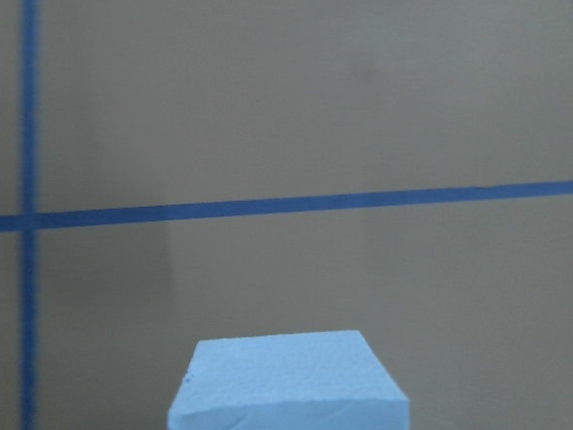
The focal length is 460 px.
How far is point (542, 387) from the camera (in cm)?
32.1
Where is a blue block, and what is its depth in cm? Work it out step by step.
Position in the image: (296, 390)
Opposite edges: (179, 389), (399, 389)
Apparent size = 399 - 179 = 220 px
Actual size ≈ 6.1 cm
Distance = focal length * actual size / apparent size = 460 * 6.1 / 220 = 12.8 cm
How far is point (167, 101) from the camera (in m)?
0.299
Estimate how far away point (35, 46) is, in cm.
28.9
